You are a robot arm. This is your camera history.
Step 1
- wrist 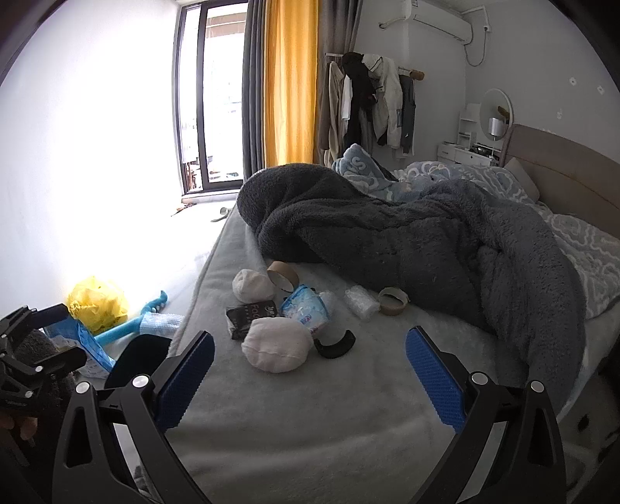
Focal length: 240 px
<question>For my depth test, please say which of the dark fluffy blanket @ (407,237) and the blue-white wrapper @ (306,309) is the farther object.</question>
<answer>It would be the dark fluffy blanket.</answer>
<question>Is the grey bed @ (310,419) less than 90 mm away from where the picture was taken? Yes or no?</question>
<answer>No</answer>
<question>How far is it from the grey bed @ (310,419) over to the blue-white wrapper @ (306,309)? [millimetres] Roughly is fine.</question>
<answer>The distance is about 140 mm.</answer>
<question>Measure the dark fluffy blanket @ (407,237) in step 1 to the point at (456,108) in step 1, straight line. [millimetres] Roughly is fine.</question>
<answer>Estimated: 2518 mm.</answer>
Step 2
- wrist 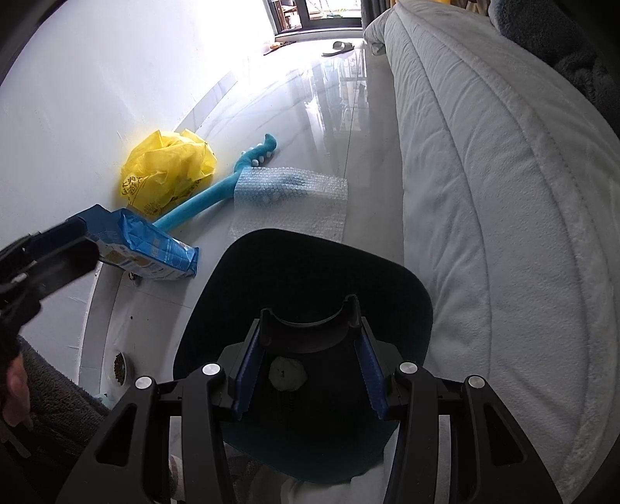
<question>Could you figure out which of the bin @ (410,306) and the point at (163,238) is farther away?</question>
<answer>I'd go with the point at (163,238).</answer>
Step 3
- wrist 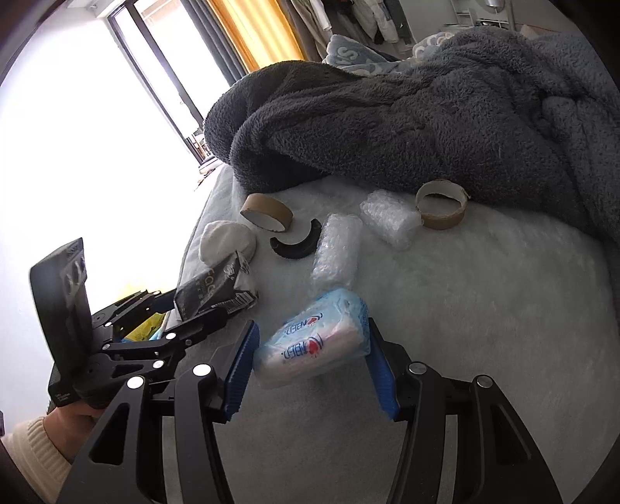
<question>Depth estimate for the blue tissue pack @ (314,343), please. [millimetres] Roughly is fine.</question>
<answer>It's roughly 95 mm from the lens.</answer>
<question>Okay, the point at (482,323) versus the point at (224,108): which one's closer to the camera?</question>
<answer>Going with the point at (482,323).</answer>
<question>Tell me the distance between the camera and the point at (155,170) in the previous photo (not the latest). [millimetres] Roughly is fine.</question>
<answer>It's roughly 595 mm from the lens.</answer>
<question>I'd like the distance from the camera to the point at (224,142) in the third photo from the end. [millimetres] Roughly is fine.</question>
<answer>Its depth is about 2067 mm.</answer>
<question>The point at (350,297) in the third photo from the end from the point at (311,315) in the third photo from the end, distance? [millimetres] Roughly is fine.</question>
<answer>Somewhere around 93 mm.</answer>
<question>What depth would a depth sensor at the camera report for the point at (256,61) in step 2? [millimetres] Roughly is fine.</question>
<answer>I'd say 1178 mm.</answer>
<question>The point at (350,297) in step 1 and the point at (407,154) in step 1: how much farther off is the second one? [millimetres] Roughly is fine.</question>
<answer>Around 1471 mm, I think.</answer>
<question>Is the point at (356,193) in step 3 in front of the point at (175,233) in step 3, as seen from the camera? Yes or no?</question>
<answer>Yes</answer>
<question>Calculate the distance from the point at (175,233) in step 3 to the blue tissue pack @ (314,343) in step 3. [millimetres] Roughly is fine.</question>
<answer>About 1738 mm.</answer>
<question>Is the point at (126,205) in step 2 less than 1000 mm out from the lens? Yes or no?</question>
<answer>Yes</answer>
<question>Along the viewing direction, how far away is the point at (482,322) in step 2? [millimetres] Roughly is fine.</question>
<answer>Approximately 97 mm.</answer>
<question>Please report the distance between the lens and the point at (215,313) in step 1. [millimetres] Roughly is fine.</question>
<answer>Estimated at 336 mm.</answer>
